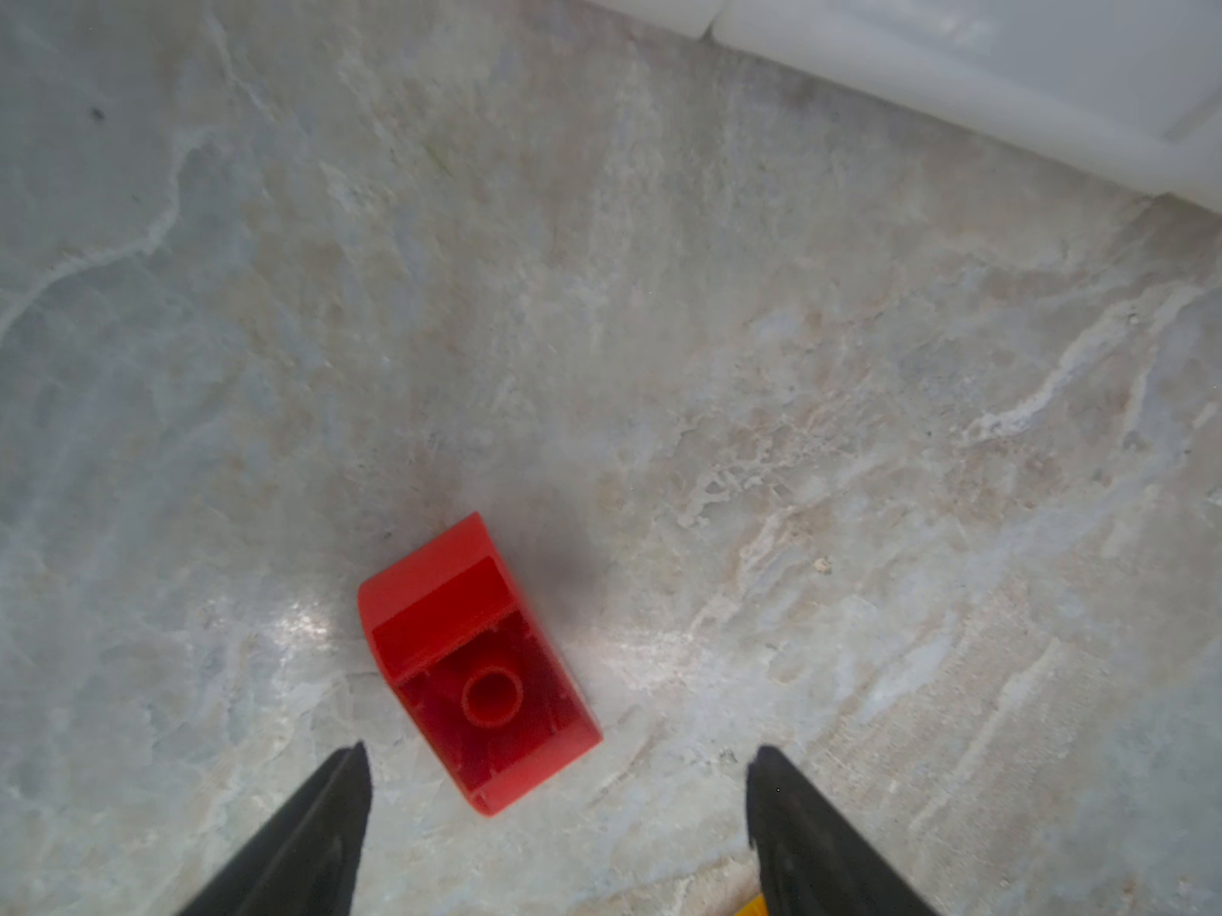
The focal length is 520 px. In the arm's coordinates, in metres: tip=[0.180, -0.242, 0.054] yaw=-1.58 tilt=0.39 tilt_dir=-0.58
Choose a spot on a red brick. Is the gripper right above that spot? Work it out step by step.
Red brick: at (480, 669)
Spot straight below the gripper: (538, 696)
Gap right in the picture ≈ -0.013 m
Gap up in the picture ≈ 0.008 m
Picture right, in the arm's axes = (cos(yaw), sin(yaw)) = (cos(-1.58), sin(-1.58)) = (-0.009, -1.000)
Picture up, in the arm's axes = (-sin(yaw), cos(yaw)) = (1.000, -0.009)
Move = gap right × picture right + gap up × picture up = -0.013 × (-0.009, -1.000) + 0.008 × (1.000, -0.009) = (0.008, 0.013) m
New position = tip + move = (0.180, -0.242) + (0.008, 0.013) = (0.188, -0.229) m
Length of the move = √(0.008² + 0.013²) = 0.015 m
Lined up (within 0.02 m)? 0.015 < 0.02, so yes
